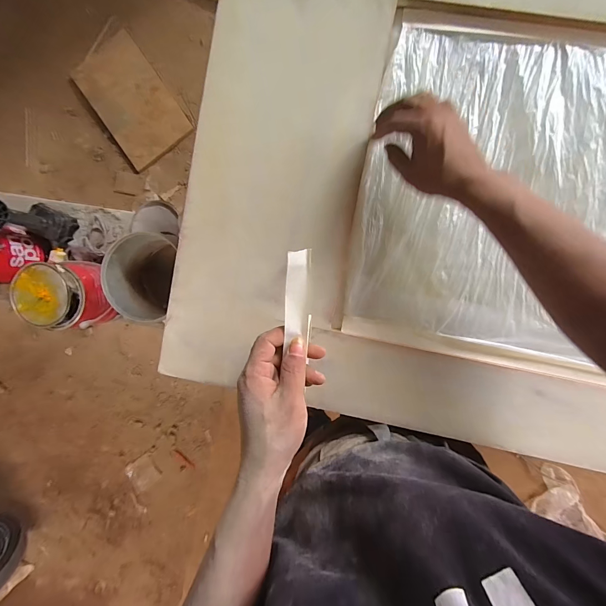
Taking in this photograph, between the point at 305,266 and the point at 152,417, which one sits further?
the point at 152,417

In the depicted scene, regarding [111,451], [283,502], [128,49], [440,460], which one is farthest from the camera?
[111,451]

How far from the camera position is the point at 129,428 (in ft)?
4.947

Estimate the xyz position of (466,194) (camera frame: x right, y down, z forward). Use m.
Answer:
(0.172, -0.114, 0.332)

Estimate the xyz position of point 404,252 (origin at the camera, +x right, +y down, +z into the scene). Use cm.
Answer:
(13.8, -6.8, 42.8)

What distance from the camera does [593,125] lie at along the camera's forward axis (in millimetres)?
388

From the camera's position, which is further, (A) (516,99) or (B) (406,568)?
(A) (516,99)

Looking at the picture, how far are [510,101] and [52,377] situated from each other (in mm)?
1934

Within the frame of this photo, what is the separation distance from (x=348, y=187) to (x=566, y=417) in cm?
41.5

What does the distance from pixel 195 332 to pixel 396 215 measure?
12.74 inches

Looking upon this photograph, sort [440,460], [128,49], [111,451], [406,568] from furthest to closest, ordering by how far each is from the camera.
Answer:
1. [111,451]
2. [128,49]
3. [440,460]
4. [406,568]

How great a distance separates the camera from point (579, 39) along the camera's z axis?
401 mm

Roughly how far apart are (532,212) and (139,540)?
2.107 metres

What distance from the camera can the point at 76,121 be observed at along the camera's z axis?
139.9cm

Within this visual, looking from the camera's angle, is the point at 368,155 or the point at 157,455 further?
the point at 157,455

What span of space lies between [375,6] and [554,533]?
1.884ft

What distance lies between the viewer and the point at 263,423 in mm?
275

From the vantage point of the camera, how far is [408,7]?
0.413m

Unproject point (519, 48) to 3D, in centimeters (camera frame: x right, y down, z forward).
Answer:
(27.9, -32.9, 40.8)

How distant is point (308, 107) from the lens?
0.424 m

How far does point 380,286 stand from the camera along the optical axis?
0.432 metres

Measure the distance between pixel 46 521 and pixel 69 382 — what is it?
813 mm

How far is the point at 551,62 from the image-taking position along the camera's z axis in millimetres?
400
